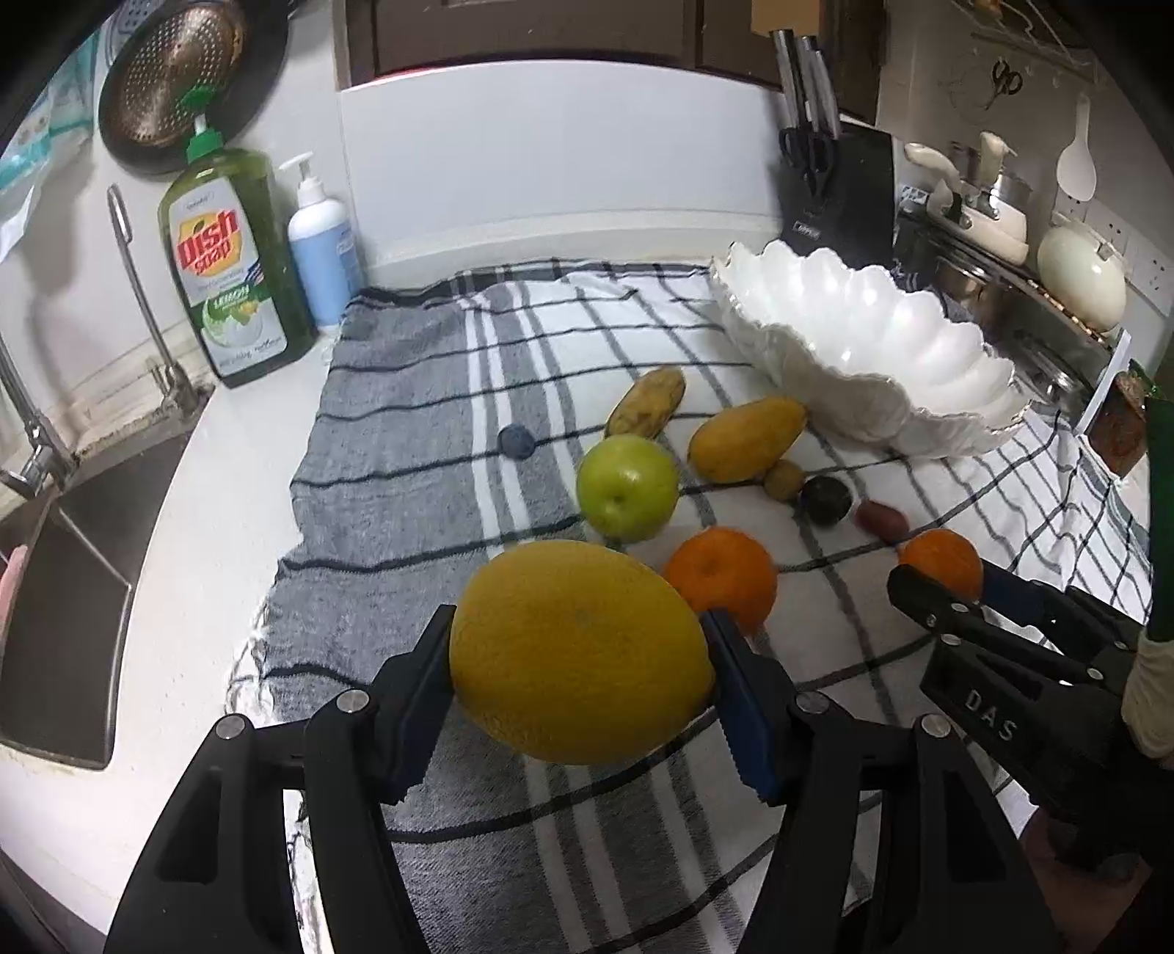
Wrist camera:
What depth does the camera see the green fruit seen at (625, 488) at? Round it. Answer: 8 inches
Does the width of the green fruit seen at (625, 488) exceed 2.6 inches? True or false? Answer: False
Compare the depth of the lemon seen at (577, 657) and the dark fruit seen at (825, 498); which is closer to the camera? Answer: The lemon
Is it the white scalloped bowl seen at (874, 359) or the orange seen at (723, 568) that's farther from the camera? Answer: The white scalloped bowl
